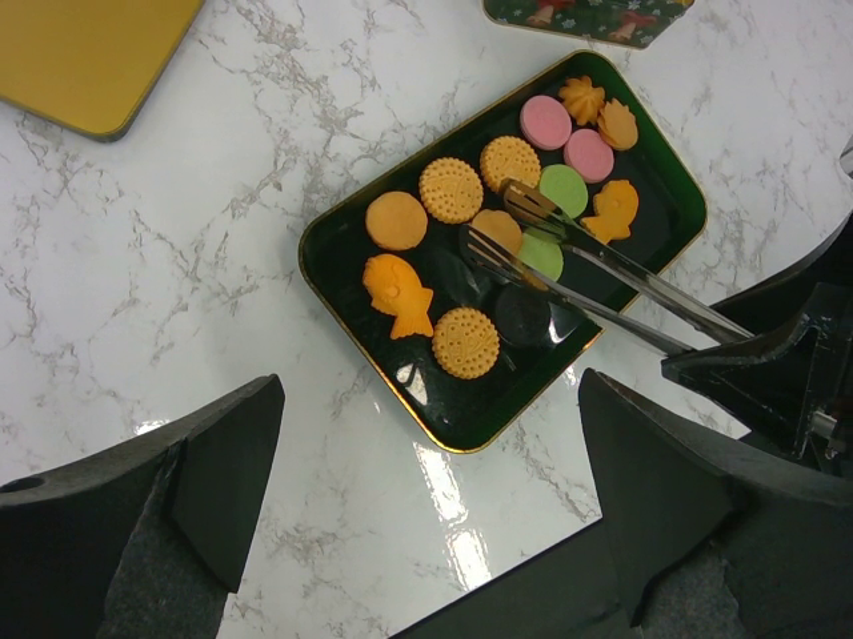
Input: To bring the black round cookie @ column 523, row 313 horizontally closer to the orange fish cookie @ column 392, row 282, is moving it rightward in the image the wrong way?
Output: yes
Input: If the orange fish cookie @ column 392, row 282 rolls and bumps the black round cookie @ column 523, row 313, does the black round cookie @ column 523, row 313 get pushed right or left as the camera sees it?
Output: right
